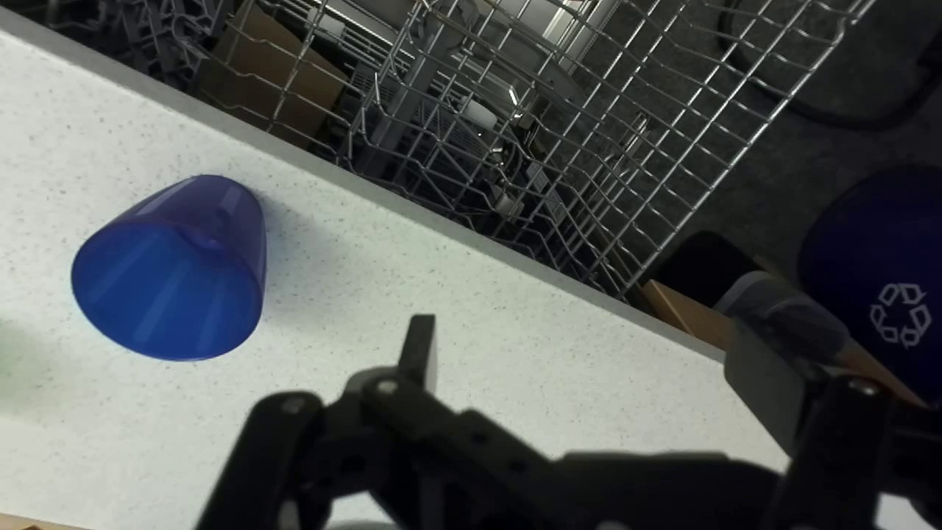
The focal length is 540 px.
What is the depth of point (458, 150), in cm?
62.5
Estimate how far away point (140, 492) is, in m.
0.42
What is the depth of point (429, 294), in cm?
35.4
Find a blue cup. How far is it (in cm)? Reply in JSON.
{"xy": [168, 267], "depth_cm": 28.8}
